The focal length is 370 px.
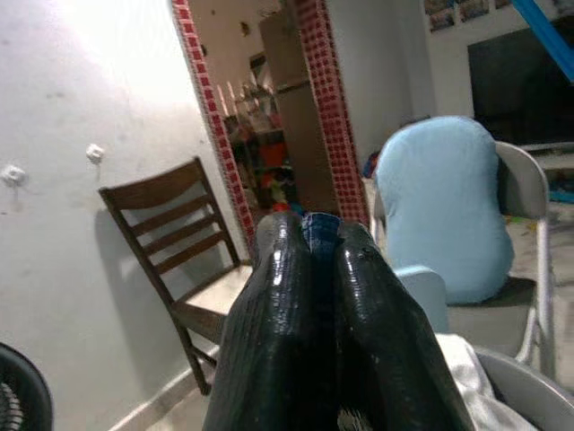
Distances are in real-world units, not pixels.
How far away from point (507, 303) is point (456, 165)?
342mm

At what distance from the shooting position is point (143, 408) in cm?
127.2

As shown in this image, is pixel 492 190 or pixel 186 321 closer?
pixel 492 190

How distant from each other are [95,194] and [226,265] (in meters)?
0.57

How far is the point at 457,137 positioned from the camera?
89.1cm

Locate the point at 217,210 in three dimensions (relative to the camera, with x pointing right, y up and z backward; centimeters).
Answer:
(-28.4, 1.8, -144.0)

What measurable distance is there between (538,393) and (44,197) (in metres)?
1.26

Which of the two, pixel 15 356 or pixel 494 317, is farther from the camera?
pixel 494 317

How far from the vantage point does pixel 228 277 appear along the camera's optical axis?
133.3 cm

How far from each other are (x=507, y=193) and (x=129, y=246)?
1.16 meters

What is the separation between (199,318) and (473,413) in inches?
33.54

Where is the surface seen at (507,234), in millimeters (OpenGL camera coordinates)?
(502, -45, -834)

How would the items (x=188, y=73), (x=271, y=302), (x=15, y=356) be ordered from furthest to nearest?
(x=188, y=73) > (x=15, y=356) > (x=271, y=302)

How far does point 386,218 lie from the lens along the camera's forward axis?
3.297 ft

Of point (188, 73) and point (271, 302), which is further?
point (188, 73)

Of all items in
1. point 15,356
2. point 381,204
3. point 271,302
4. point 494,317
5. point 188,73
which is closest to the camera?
point 271,302

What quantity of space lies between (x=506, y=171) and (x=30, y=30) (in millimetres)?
1379

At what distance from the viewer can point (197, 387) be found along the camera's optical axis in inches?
55.62

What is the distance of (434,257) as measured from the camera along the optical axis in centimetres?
89.6

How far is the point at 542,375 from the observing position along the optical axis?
1.434 feet

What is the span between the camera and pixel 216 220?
1437 mm

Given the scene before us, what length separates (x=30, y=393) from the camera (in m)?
0.48

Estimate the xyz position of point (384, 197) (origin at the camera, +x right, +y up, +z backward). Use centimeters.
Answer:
(26.3, 5.0, -101.0)
